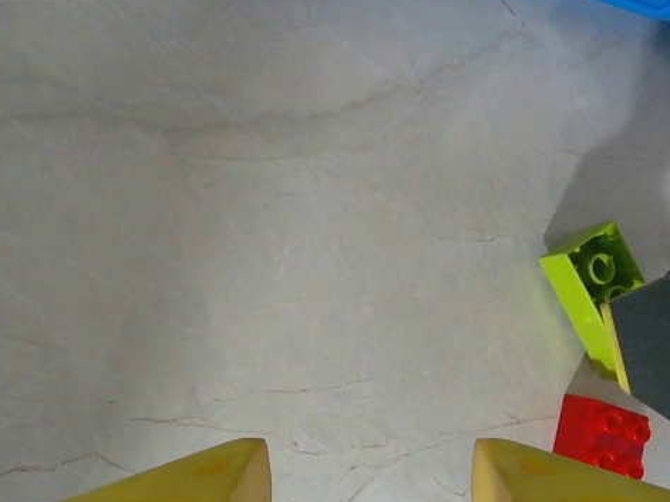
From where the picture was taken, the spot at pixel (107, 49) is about 8 inches away.
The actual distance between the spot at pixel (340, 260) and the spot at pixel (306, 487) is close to 3 inches.
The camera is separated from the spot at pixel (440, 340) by 9 inches.
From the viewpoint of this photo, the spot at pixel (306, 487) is 8 inches away.
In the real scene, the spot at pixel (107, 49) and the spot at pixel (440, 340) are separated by 7 inches, point to point.
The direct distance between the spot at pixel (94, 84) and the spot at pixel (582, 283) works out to 8 inches.
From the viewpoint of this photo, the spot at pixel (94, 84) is 8 inches away.
